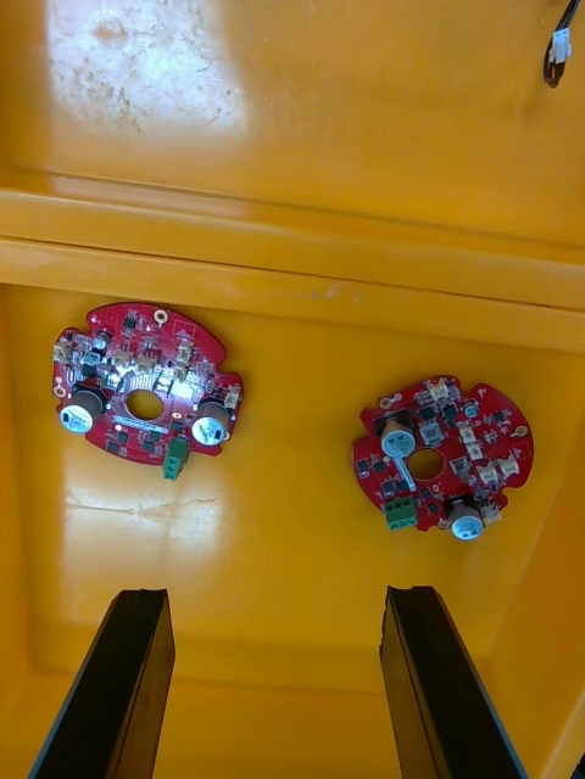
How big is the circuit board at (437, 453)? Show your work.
True size ≈ 9.1 cm
Edges: (352, 453), (533, 453)
Size in the image = 533 - 352 = 181 px
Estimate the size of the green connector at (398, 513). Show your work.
True size ≈ 1.7 cm
Edges: (385, 517), (416, 509)
Size in the image = sqrt((416 - 385)^2 + (517 - 509)^2) = 32 px
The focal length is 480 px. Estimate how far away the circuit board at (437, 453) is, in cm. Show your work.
Distance from the camera = focal length * true size / size in the image = 480 * 9.1 / 181 = 24.1 cm
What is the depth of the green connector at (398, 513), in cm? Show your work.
Distance from the camera = focal length * true size / size in the image = 480 * 1.7 / 32 = 25.5 cm
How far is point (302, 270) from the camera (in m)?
0.161
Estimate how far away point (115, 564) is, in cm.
28.5
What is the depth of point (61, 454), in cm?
25.8
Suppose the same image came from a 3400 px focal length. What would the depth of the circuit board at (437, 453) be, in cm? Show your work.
Distance from the camera = focal length * true size / size in the image = 3400 * 9.1 / 181 = 170.9 cm
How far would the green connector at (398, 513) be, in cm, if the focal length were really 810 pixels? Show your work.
Distance from the camera = focal length * true size / size in the image = 810 * 1.7 / 32 = 43.0 cm
